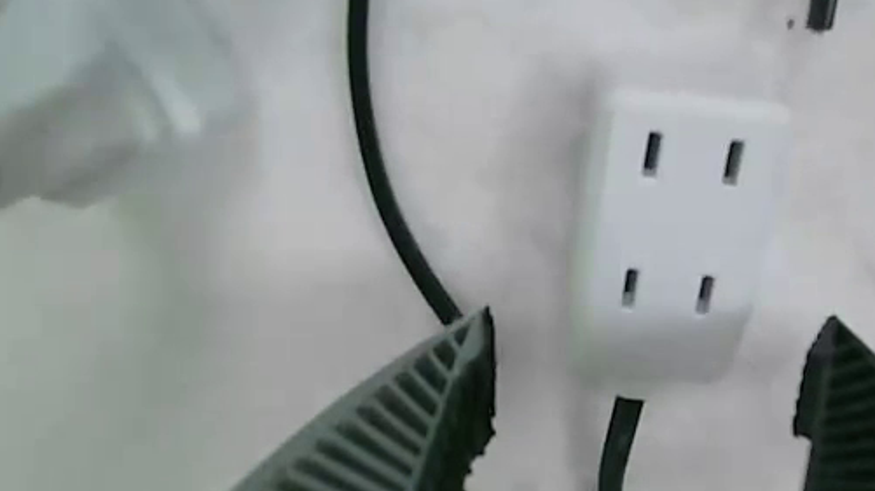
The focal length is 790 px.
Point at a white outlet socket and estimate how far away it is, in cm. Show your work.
Pixel: (678, 240)
Opposite edges: (575, 235), (764, 257)
Size in pixels = √((764 - 575)² + (257 - 235)²) = 190 px
Physical size ≈ 3.5 cm
Depth = focal length × physical size / size in pixels = 790 × 3.5 / 190 = 14.6 cm
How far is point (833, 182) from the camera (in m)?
0.145
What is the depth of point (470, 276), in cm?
15.6
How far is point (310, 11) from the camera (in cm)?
13.8
